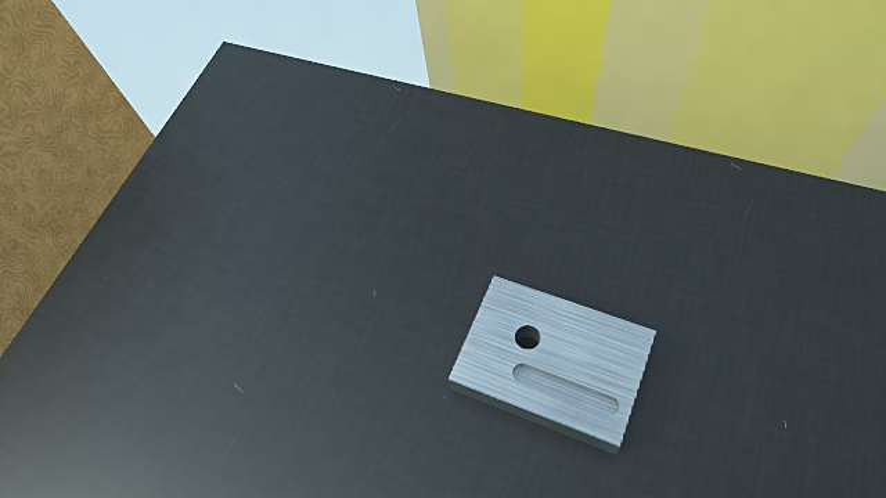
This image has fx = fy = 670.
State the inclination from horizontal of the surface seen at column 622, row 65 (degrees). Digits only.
90

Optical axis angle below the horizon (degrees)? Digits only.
61

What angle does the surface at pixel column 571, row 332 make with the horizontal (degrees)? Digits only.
0

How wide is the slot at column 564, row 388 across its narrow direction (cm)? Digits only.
1

